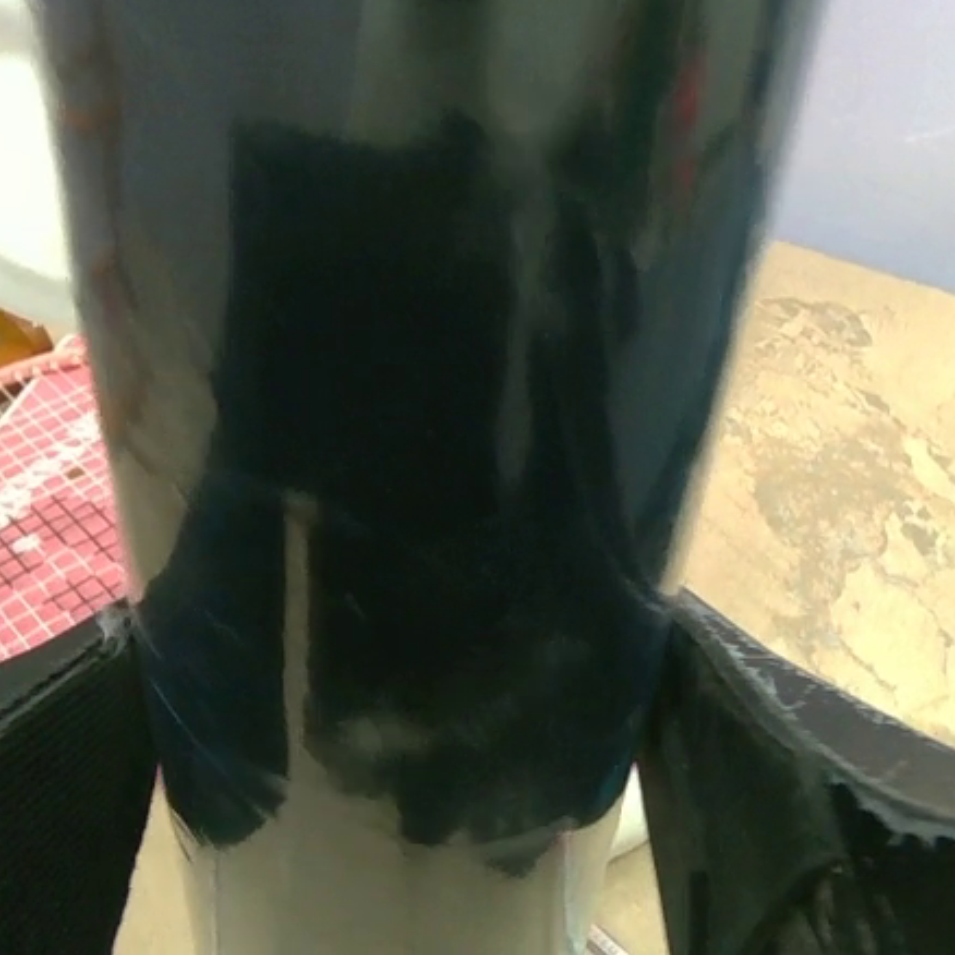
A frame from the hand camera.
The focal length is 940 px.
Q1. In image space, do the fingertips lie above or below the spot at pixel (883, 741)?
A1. above

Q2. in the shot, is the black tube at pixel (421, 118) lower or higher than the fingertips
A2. higher

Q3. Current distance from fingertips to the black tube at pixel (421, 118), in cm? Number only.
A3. 9.8

